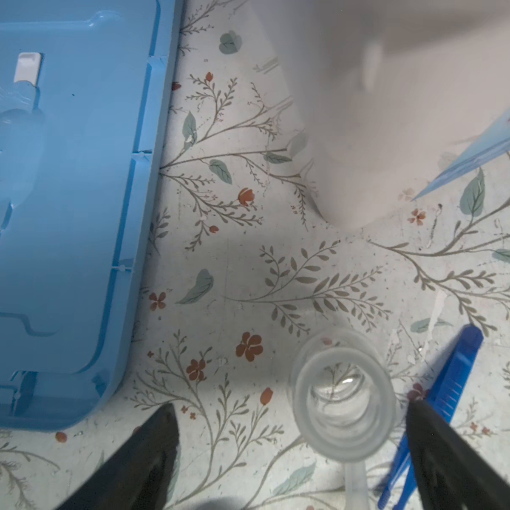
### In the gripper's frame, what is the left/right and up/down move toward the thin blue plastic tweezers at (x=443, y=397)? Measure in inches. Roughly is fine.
Right 3 inches / down 2 inches

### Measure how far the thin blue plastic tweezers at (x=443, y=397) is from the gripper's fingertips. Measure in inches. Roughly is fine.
4 inches

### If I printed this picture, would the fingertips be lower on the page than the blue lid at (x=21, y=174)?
Yes

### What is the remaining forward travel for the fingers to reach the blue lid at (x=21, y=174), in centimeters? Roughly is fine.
15 centimeters

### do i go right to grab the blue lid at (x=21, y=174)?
No

